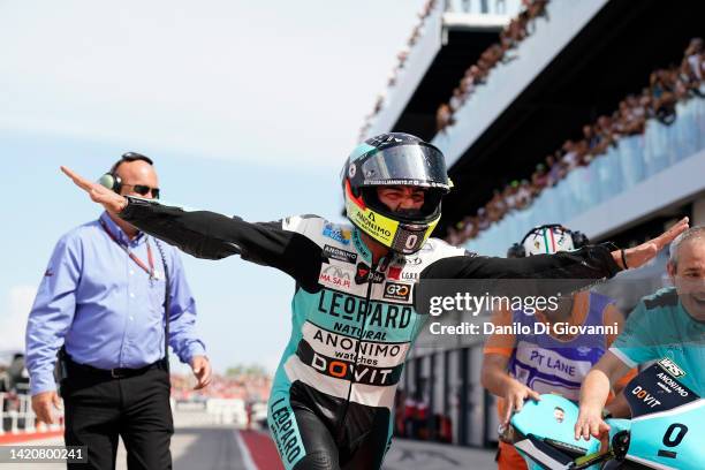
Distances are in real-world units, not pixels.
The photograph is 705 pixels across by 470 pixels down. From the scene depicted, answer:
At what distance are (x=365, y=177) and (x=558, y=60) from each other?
60.4 feet

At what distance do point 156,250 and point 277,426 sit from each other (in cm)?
152

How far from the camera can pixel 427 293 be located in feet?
14.3

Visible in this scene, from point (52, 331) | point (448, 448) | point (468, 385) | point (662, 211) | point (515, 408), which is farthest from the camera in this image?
point (468, 385)

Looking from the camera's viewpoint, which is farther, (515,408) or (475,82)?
(475,82)

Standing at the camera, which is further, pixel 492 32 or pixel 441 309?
pixel 492 32

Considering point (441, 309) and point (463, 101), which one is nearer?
point (441, 309)

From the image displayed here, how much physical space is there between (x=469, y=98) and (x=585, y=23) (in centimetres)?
890

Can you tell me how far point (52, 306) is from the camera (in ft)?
16.4

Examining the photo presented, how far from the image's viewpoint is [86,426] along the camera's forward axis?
16.3 feet

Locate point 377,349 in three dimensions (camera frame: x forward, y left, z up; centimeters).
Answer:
(435, -10, -48)

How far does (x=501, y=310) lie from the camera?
4832 mm

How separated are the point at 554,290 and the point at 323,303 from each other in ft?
3.09

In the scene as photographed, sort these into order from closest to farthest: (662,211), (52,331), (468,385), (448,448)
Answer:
1. (52,331)
2. (662,211)
3. (448,448)
4. (468,385)

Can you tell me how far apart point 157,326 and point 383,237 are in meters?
1.63

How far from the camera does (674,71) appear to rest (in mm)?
14438

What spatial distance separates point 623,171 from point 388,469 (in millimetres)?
6004

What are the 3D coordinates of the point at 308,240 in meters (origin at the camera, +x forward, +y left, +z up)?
(4.30, 0.18, -0.02)

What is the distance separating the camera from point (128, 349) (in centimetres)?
512

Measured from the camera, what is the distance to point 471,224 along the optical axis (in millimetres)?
26391

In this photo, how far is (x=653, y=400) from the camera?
3215mm

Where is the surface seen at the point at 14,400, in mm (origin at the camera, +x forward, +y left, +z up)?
(27484, 8887, -4345)

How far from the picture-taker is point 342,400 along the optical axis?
4.34 metres
